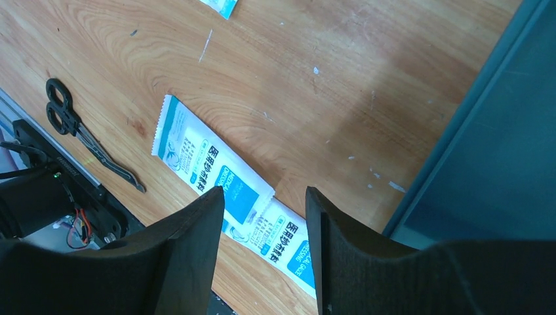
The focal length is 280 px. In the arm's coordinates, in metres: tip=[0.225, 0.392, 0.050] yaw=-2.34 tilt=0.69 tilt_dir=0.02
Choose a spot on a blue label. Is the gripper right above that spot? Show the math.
Blue label: at (240, 196)
Spot straight below the gripper: (289, 172)
Error right in the image ≈ -0.033 m
Error up in the image ≈ -0.022 m
Image right, in the arm's axes = (cos(yaw), sin(yaw)) = (cos(-2.34), sin(-2.34)) = (-0.696, -0.718)
Image up, in the arm's axes = (-sin(yaw), cos(yaw)) = (0.718, -0.696)
Move = error right × image right + error up × image up = -0.033 × (-0.696, -0.718) + (-0.022) × (0.718, -0.696) = (0.007, 0.039) m
Goal = tip + move = (0.225, 0.392) + (0.007, 0.039) = (0.232, 0.431) m
Distance to move = √(0.007² + 0.039²) = 0.040 m
Lined up (within 0.02 m)? 0.040 ≥ 0.02, so no
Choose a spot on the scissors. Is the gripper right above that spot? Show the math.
Scissors: at (68, 125)
Spot straight below the gripper: (289, 172)
Error right in the image ≈ -0.247 m
Error up in the image ≈ -0.004 m
Image right, in the arm's axes = (cos(yaw), sin(yaw)) = (cos(-2.34), sin(-2.34)) = (-0.696, -0.718)
Image up, in the arm's axes = (-sin(yaw), cos(yaw)) = (0.718, -0.696)
Move = error right × image right + error up × image up = -0.247 × (-0.696, -0.718) + (-0.004) × (0.718, -0.696) = (0.169, 0.180) m
Goal = tip + move = (0.225, 0.392) + (0.169, 0.180) = (0.394, 0.572) m
Distance to move = √(0.169² + 0.180²) = 0.247 m
Lined up (within 0.02 m)? 0.247 ≥ 0.02, so no
